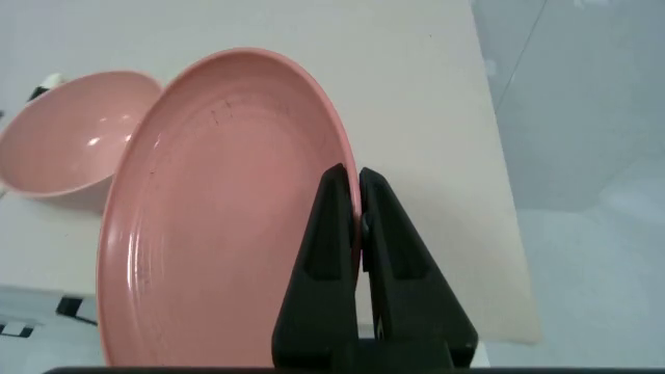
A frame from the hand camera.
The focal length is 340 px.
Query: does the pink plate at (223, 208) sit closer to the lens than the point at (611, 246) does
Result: yep
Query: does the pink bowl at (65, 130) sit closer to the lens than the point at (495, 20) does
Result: yep
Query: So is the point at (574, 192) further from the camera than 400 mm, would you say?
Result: yep
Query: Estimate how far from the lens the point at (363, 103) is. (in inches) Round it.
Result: Somewhere near 15 in.
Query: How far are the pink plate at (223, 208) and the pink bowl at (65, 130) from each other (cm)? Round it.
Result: They're about 27 cm apart.
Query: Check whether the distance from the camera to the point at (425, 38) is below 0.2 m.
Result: nope
